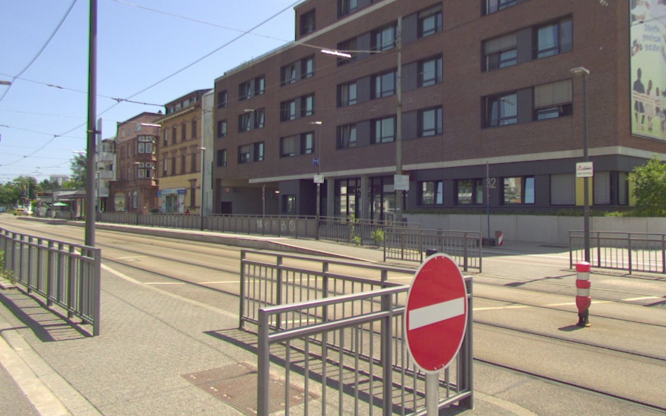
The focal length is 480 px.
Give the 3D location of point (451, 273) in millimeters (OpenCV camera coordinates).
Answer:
(2900, 1537, 11590)

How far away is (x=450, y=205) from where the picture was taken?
26230 mm

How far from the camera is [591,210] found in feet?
65.8

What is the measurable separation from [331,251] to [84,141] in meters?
10.6

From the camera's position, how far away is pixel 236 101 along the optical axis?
4680 cm

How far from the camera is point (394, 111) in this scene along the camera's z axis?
29619 mm

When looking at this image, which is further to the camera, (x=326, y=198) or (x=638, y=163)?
(x=326, y=198)

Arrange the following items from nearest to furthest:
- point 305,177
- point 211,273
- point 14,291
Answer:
point 14,291 < point 211,273 < point 305,177

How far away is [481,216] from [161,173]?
4965 cm

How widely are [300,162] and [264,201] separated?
1024cm

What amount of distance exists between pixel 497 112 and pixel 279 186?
27719 mm

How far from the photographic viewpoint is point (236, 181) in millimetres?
49606

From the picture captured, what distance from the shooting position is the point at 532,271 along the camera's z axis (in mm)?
11510

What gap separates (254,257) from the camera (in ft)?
53.9

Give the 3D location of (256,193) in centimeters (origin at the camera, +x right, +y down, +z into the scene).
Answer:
(-820, -156, 5327)

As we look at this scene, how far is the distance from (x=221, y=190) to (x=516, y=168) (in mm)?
34539

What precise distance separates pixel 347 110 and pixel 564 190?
1652cm

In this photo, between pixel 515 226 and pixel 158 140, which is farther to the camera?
pixel 158 140

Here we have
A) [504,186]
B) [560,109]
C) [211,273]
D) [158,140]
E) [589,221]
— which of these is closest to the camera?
[211,273]

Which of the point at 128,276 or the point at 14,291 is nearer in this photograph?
the point at 14,291

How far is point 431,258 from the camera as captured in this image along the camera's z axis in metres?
14.9

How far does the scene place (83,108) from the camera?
20.3 ft

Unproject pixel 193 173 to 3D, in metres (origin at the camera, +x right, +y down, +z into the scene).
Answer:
(-15.62, -3.84, 55.90)
